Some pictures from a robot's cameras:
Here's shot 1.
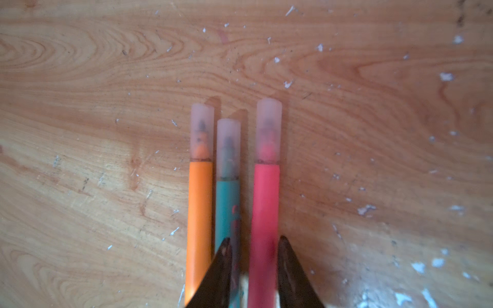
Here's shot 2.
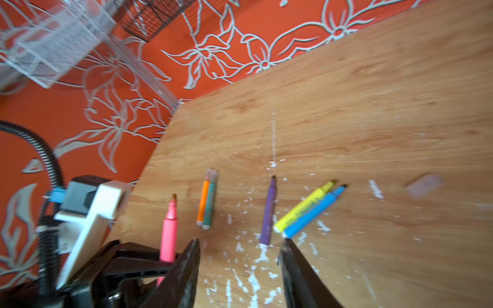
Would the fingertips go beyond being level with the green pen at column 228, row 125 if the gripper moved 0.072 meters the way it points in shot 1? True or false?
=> True
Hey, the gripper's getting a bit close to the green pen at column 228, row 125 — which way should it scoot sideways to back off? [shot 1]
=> right
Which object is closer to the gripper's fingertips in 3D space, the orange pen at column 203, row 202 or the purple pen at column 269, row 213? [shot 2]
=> purple pen
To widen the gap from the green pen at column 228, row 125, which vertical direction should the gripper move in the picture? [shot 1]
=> down
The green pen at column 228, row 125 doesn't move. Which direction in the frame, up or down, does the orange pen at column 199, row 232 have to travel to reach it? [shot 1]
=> up
